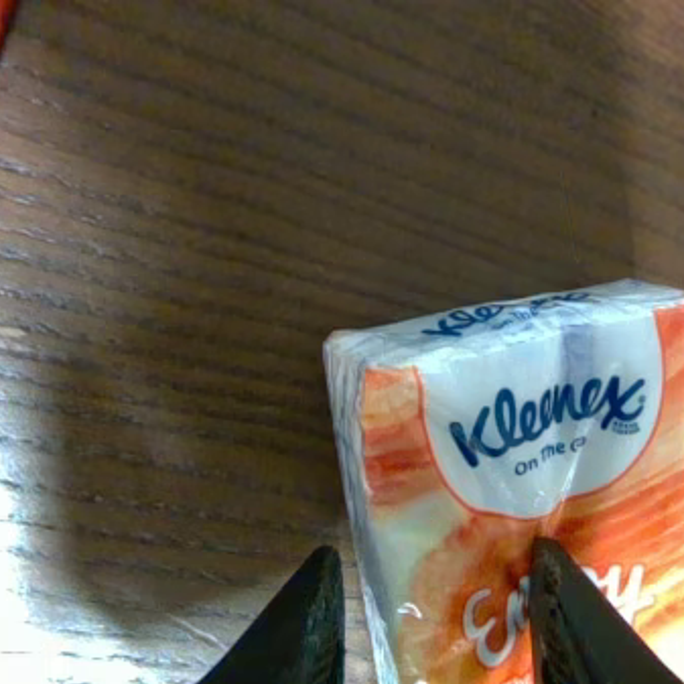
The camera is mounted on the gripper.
If the orange-and-white Kleenex tissue pack near (518, 406) stays perfectly still, does the gripper have to move to the right to line up with it? (Y/N)
Answer: Y
Quick question: up or down in the image to get the gripper closer to the orange-and-white Kleenex tissue pack near (518, 406)?
Answer: up
